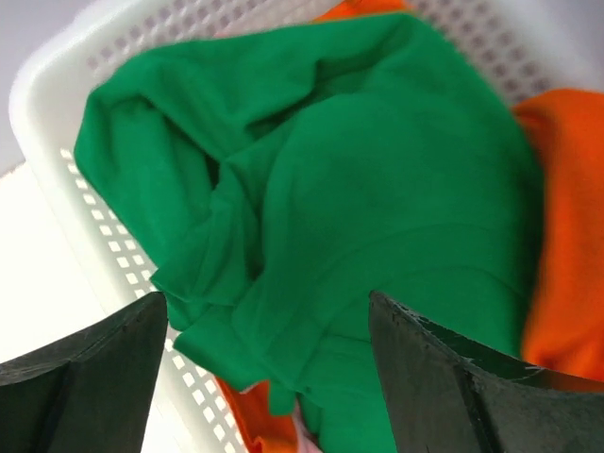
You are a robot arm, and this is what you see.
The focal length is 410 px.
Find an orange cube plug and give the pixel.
I don't see an orange cube plug.
Is the orange t-shirt near (602, 237) further left than the gripper is? (yes/no)
No
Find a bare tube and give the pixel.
This photo doesn't show any bare tube.
Where in the image do you see the crumpled green t-shirt, and how far from the camera (in m)?
(338, 189), 0.194 meters
